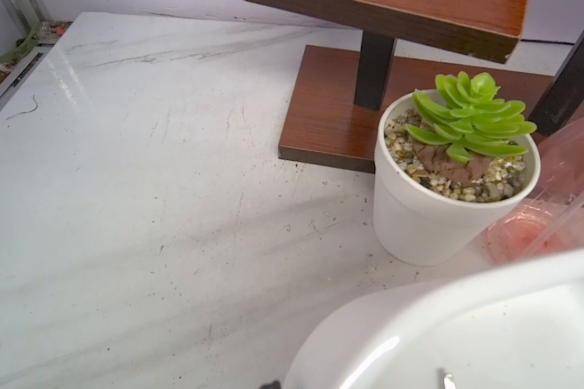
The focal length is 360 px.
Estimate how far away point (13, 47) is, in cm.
46.3
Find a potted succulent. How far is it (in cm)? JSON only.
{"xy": [458, 160], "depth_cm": 20.1}
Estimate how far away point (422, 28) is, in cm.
18.3
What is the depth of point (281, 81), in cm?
38.6
